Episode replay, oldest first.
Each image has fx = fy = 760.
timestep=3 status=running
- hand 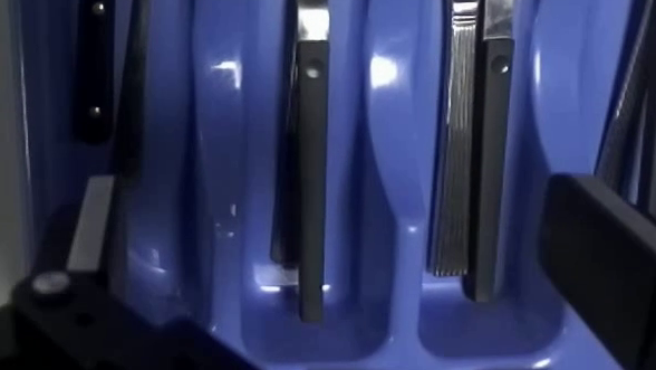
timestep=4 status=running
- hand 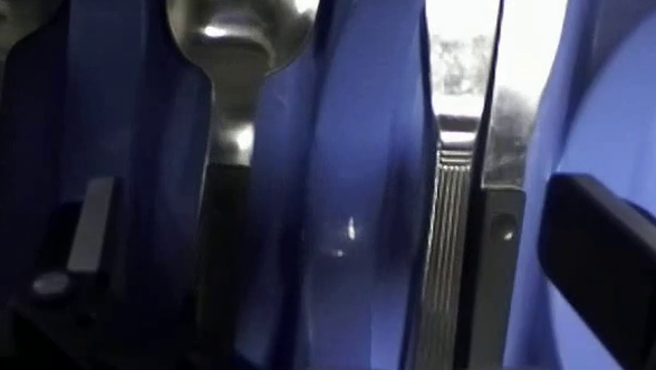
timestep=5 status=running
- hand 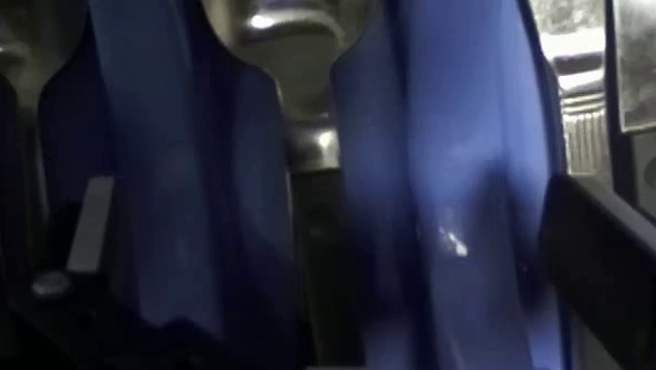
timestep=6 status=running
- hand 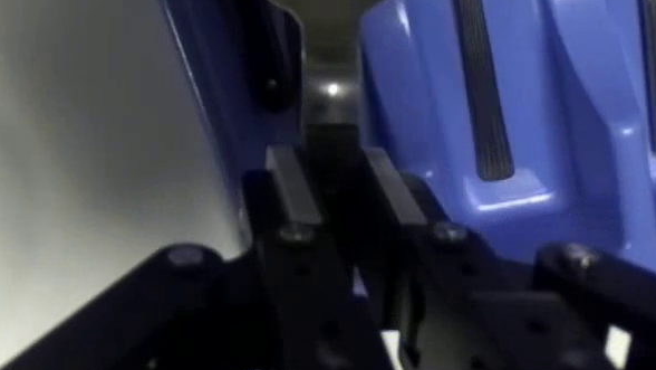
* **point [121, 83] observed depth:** 314 millimetres
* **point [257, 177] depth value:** 152 millimetres
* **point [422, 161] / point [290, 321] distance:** 200 millimetres
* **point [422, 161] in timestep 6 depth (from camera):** 296 millimetres
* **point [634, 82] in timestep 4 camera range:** 211 millimetres
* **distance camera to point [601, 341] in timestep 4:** 153 millimetres
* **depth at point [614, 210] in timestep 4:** 149 millimetres
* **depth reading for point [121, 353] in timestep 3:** 95 millimetres
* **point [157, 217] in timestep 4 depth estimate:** 209 millimetres
